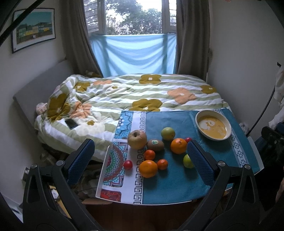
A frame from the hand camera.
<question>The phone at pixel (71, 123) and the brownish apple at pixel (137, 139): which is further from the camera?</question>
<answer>the phone</answer>
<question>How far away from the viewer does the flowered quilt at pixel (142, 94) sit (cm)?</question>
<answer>106.6 cm</answer>
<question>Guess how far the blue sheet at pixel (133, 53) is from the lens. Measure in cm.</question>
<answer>152.3 cm</answer>
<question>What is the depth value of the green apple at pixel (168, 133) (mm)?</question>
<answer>394 mm</answer>
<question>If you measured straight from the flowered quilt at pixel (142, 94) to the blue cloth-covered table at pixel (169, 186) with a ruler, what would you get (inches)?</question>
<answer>35.0 in</answer>
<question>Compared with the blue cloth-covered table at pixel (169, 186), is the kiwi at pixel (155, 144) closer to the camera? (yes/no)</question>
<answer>no</answer>
